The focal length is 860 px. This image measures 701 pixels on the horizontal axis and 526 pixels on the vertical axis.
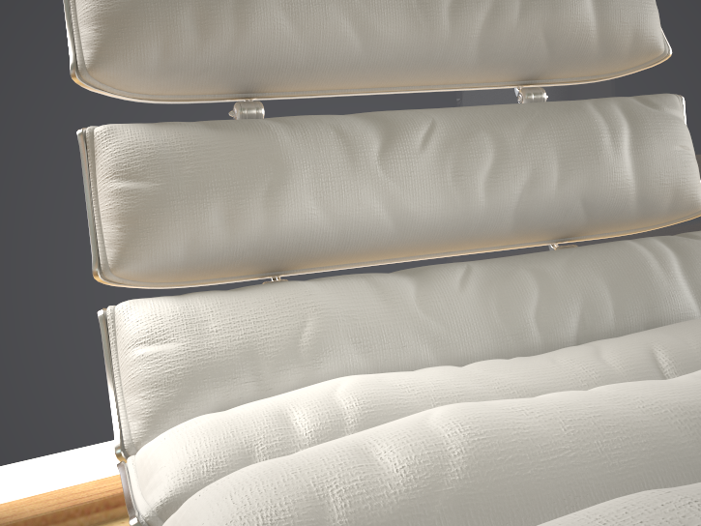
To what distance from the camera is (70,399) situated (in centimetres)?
114

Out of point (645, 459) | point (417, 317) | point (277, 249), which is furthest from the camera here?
point (277, 249)

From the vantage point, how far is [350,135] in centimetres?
68

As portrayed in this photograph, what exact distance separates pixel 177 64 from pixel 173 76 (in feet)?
0.05

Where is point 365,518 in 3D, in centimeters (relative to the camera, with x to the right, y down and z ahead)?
(1, 10, 34)

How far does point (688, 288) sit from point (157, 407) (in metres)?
0.43

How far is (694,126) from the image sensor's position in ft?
5.46

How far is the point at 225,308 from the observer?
0.61 meters

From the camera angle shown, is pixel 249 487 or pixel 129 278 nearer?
pixel 249 487

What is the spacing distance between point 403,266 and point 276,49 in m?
0.71

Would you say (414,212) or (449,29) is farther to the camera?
(449,29)

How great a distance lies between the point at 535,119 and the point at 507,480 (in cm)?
45

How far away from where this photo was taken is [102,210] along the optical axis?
25.4 inches

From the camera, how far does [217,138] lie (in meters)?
0.65

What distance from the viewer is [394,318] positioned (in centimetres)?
62

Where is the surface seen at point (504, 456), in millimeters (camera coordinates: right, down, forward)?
(65, 82, 364)

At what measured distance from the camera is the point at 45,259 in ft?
3.64

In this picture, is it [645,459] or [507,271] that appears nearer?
[645,459]

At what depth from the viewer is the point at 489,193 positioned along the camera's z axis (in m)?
0.71

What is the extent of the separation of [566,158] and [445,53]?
141 mm

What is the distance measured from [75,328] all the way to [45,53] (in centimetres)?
35

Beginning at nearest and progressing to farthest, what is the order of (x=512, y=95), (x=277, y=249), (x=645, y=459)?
(x=645, y=459)
(x=277, y=249)
(x=512, y=95)

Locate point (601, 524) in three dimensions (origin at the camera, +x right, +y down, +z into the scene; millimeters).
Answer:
(72, 75, 246)
